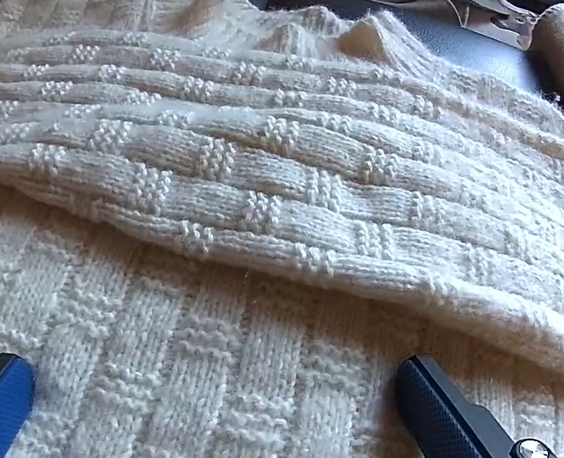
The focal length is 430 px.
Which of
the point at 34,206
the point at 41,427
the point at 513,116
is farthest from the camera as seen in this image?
the point at 513,116

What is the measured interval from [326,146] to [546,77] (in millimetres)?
245

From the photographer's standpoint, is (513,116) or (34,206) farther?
(513,116)

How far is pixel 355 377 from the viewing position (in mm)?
110

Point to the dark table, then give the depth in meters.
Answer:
(480, 58), 0.277 meters

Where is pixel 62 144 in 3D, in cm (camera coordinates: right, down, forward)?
(-7.5, -3.0, 13.4)

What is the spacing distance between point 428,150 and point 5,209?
0.154 meters

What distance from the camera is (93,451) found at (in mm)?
89

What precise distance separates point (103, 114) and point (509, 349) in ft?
0.525

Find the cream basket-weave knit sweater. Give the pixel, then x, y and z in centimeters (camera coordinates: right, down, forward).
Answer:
[215,244], at (-1.9, 0.4, 12.3)

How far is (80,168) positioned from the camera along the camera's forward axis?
0.423ft

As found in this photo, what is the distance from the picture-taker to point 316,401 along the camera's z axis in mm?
105

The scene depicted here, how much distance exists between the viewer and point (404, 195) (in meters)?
0.140

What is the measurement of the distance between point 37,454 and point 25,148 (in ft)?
0.337

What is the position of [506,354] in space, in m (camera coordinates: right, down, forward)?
(0.070, 0.038, 0.117)

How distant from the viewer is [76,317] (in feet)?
0.359

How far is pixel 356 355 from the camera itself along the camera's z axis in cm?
11.4

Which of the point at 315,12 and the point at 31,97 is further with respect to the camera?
the point at 315,12

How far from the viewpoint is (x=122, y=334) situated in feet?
0.358
